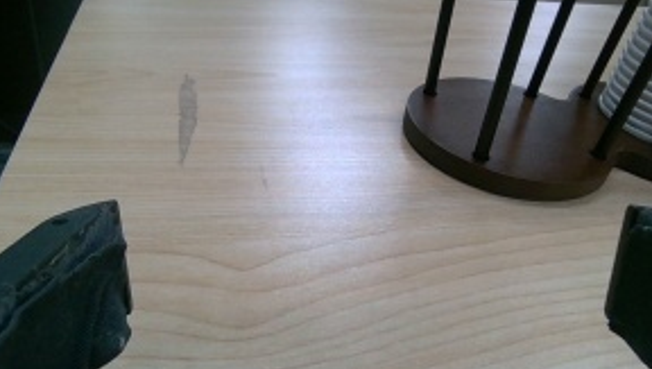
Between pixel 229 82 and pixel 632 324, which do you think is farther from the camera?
pixel 229 82

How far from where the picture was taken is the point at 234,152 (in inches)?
9.10

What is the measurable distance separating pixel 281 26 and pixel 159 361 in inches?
11.55

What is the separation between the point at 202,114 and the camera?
25.7 centimetres

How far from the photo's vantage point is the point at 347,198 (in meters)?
0.21

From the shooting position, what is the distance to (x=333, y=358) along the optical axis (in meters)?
0.15

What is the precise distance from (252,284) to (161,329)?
0.109 feet

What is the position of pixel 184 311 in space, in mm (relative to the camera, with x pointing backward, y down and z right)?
(-155, 41, -45)

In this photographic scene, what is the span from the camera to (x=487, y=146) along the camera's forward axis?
0.744ft

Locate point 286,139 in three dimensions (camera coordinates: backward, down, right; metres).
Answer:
(-0.246, -0.022, -0.020)

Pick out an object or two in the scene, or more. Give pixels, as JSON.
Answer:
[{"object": "dark two-well wire holder", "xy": [528, 146]}]

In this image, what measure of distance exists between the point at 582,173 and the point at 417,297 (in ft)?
0.38

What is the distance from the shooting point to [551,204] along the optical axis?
22.7 centimetres

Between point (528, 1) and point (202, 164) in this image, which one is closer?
point (528, 1)

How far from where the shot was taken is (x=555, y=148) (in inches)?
9.73

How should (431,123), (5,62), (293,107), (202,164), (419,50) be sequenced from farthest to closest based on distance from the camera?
1. (5,62)
2. (419,50)
3. (293,107)
4. (431,123)
5. (202,164)

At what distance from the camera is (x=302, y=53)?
33.8cm

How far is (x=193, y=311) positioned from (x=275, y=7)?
0.32 metres
